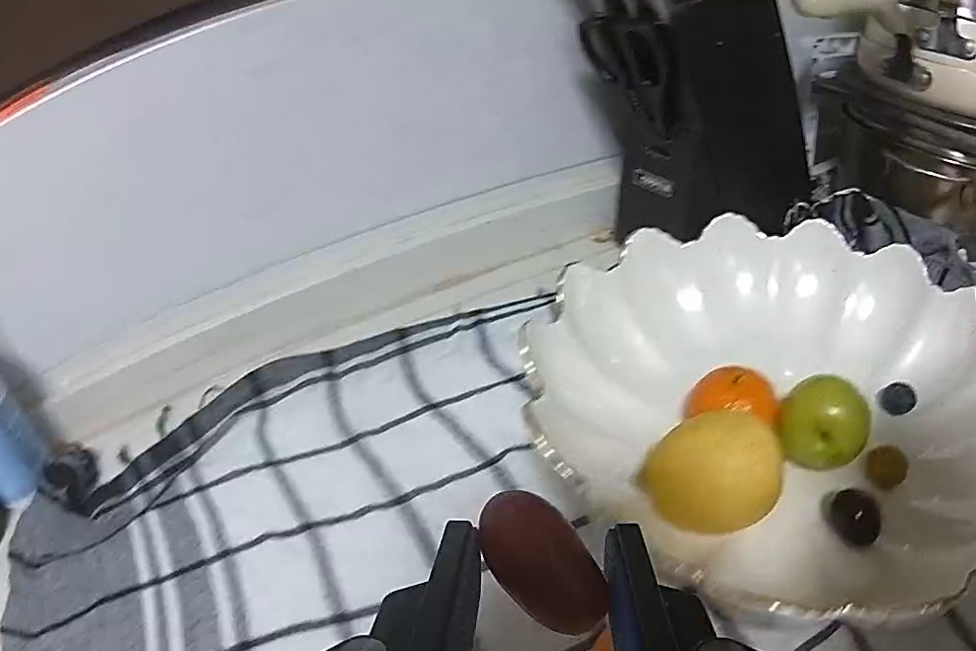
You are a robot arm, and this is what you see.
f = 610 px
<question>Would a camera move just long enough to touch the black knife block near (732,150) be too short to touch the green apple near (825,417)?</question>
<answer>no</answer>
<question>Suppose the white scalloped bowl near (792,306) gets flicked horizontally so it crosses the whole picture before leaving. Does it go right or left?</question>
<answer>left</answer>
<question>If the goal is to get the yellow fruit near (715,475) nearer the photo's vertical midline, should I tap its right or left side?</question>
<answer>right</answer>
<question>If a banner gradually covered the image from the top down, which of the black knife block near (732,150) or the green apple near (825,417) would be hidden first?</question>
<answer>the black knife block</answer>
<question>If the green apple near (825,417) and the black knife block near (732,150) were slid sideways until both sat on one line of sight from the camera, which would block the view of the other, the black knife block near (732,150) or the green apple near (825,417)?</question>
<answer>the green apple</answer>
